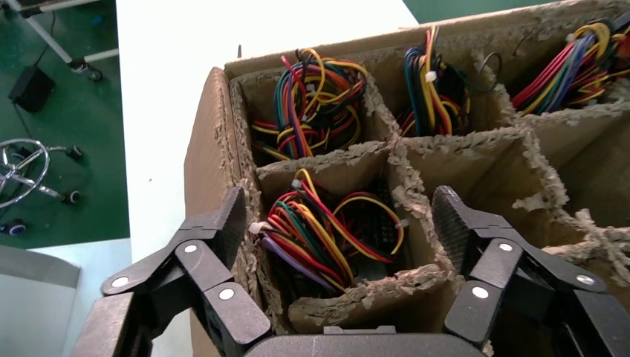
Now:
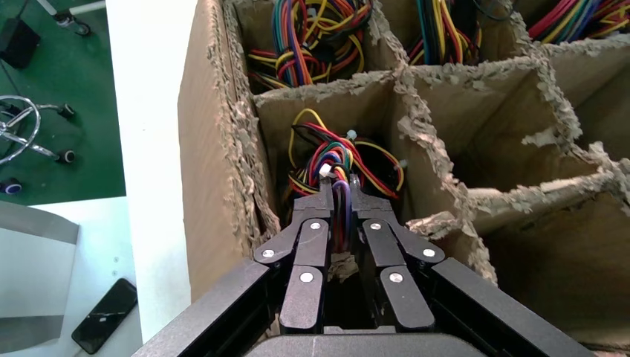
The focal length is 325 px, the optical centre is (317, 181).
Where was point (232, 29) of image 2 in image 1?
[238, 106]
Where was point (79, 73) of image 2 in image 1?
[89, 115]
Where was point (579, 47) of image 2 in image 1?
[560, 117]
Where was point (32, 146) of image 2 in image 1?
[39, 187]
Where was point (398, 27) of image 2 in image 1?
[391, 93]
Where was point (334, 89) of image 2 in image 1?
[332, 160]
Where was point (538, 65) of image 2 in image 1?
[523, 134]
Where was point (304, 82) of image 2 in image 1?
[304, 154]
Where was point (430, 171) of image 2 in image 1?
[424, 239]
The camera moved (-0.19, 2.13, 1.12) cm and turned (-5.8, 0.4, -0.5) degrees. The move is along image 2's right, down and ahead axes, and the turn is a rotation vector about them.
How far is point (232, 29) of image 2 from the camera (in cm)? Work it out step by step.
Same point in image 1: (238, 106)
Lens distortion: small
Corrected for the turn = (238, 106) rotated by (5.8, -0.4, 0.5) degrees = (234, 70)
Shift in y = 70 − 29 = 41 px
Pixels from centre = 70 − 181 = -111 px
Depth = (focal length × move down − pixels from centre × move ahead) ÷ shift = (325 × 2.13 − (-111) × 1.12) ÷ 41 = (692.25 − (-124.32)) ÷ 41 = 816.57 ÷ 41 = 19.9 cm
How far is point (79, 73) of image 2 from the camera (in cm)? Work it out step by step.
Same point in image 1: (89, 115)
Lens distortion: small
Corrected for the turn = (89, 115) rotated by (5.8, -0.4, 0.5) degrees = (80, 77)
Shift in y = 77 − 73 = 4 px, too small to triangulate
Depth ≈ 141.4 cm
